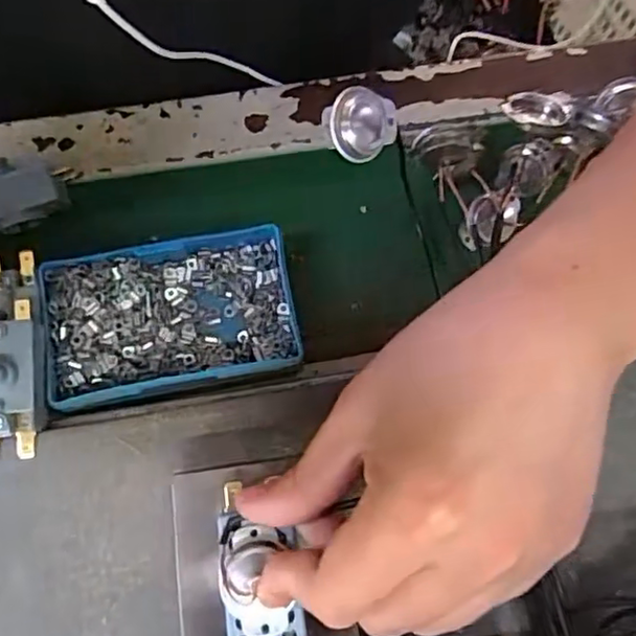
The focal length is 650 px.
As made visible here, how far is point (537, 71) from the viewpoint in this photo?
348 mm

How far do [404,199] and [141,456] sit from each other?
0.582ft

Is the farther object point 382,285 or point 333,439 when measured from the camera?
point 382,285

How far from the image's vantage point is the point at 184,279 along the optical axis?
320mm

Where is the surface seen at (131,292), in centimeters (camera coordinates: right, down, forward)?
(-9.0, -1.2, 31.4)

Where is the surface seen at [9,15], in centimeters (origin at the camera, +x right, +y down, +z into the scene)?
(-15.5, -15.2, 32.6)

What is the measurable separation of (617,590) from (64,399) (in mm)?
250

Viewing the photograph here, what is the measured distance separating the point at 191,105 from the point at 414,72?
0.401 ft

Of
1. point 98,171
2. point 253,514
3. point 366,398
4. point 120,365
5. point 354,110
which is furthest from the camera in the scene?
point 98,171

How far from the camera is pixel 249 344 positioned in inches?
12.25

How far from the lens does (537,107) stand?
0.300m

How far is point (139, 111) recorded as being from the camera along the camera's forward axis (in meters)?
0.344

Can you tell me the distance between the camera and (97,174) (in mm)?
337

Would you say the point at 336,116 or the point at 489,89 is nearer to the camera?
the point at 336,116

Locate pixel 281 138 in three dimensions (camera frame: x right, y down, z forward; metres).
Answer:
(-0.019, -0.095, 0.343)

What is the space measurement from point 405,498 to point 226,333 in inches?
6.48

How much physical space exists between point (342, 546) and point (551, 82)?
0.916 ft

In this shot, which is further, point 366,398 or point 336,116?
point 336,116

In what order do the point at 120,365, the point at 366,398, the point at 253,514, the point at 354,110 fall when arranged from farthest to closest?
the point at 120,365
the point at 354,110
the point at 253,514
the point at 366,398

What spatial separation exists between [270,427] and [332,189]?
0.452 feet

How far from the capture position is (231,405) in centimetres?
28.8

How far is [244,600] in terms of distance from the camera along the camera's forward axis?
8.82 inches

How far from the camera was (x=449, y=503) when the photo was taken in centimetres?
16.7
